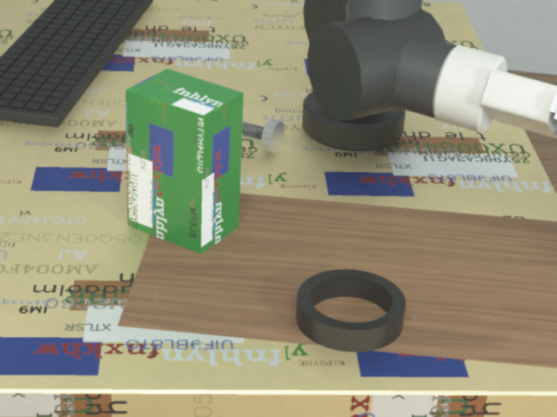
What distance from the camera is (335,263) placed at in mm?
1241

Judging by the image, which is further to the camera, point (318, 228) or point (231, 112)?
point (318, 228)

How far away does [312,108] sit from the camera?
1472mm

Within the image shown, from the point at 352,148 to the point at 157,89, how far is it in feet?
1.043

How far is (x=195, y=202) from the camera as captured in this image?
121.9 cm

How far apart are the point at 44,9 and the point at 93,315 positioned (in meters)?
0.776

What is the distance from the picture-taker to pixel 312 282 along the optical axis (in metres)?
1.166

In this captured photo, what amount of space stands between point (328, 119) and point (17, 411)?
21.79 inches

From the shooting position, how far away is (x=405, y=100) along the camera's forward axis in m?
1.163

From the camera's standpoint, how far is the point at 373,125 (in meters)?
1.442

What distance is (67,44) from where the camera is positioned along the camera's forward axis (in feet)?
5.407

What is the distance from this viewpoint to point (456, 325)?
3.801ft

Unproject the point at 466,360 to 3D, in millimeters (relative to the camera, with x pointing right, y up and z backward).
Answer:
(167, -135, -1113)

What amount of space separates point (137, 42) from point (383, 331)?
2.442 ft

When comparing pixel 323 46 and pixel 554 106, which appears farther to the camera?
pixel 323 46

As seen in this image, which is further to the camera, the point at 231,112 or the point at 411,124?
the point at 411,124

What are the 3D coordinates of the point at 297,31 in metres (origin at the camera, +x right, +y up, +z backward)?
(0.027, 0.251, -1.772)
